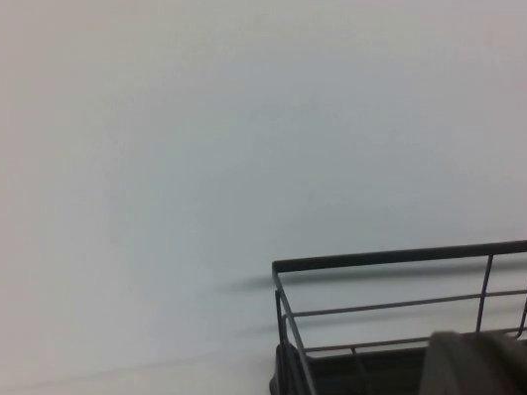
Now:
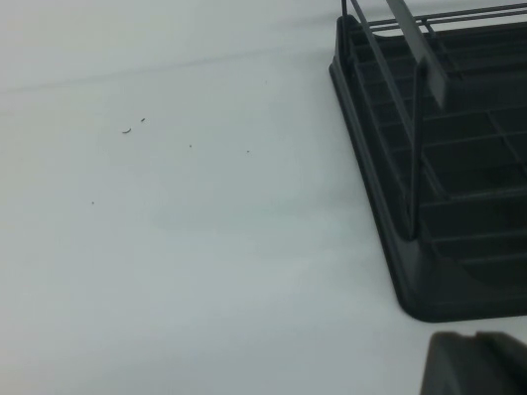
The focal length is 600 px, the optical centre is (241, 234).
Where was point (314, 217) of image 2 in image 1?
out of view
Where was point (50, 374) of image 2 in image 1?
out of view
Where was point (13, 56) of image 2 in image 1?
out of view
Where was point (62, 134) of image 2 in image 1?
out of view
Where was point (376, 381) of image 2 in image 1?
out of view
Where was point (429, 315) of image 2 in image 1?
out of view
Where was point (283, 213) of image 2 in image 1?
out of view
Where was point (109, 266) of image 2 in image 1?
out of view
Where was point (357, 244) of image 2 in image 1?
out of view
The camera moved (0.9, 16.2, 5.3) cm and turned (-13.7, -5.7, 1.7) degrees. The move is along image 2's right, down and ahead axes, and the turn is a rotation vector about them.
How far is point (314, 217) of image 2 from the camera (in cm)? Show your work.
Same point in image 1: out of view, so can't triangulate
Estimated depth ≈ 40.1 cm
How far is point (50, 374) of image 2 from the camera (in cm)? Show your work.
Same point in image 1: out of view, so can't triangulate
Estimated depth ≈ 32.2 cm
